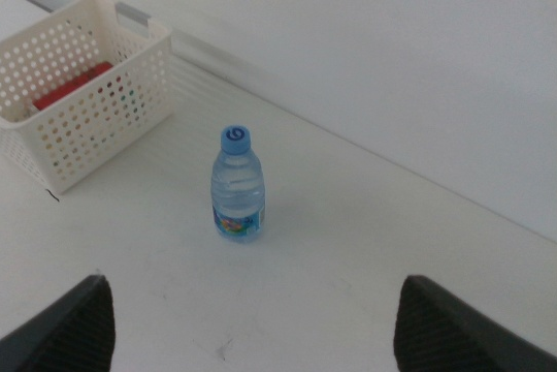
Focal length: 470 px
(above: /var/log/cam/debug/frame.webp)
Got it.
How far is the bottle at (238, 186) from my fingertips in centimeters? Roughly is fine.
About 39 centimetres
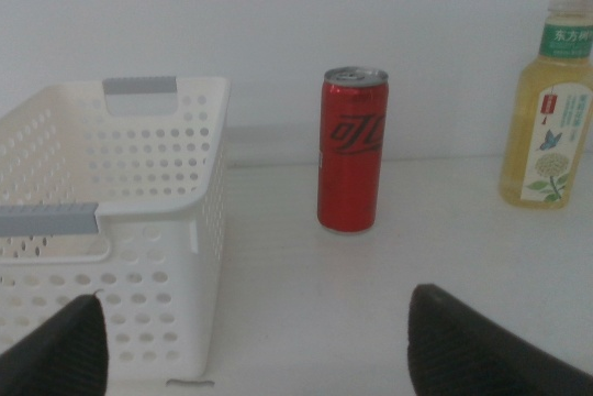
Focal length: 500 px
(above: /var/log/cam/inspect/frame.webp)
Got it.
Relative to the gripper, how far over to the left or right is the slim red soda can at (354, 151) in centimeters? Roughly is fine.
9 centimetres to the right
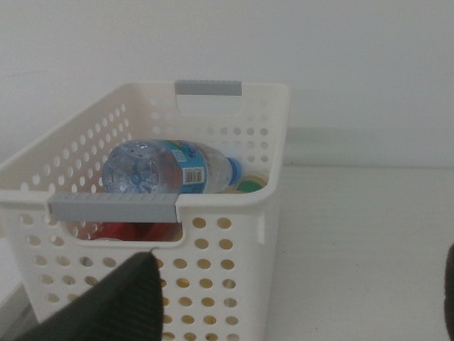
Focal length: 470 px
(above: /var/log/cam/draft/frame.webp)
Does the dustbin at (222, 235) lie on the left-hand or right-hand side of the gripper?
Left
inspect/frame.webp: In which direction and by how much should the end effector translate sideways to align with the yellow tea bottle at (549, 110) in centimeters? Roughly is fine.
28 centimetres to the right
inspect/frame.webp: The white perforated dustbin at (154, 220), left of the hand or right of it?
Left
